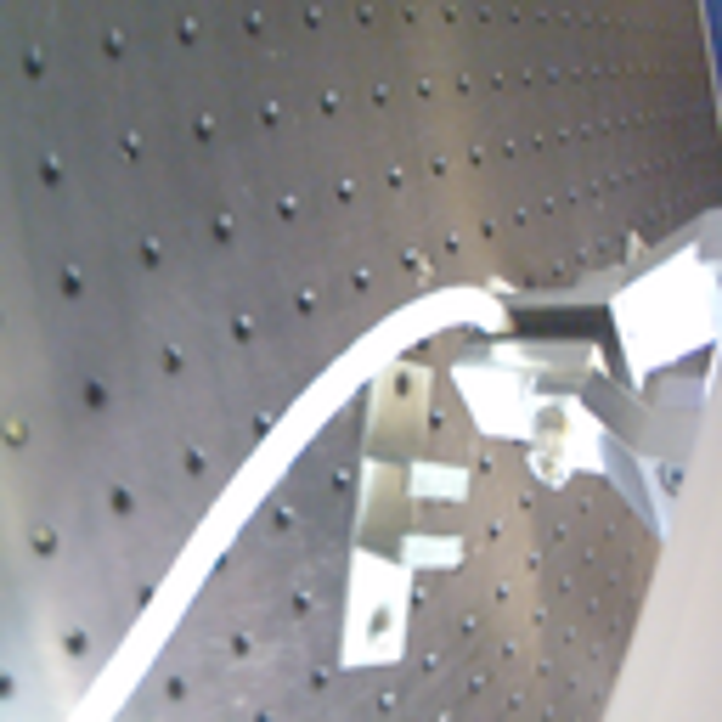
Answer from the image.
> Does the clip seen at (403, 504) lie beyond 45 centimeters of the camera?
no
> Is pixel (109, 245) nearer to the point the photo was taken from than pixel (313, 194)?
yes
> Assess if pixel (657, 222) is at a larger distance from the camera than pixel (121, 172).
yes
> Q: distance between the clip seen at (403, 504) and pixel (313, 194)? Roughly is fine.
9 centimeters
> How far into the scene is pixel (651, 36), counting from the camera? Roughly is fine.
38 centimeters
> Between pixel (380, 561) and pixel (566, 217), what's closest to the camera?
pixel (380, 561)
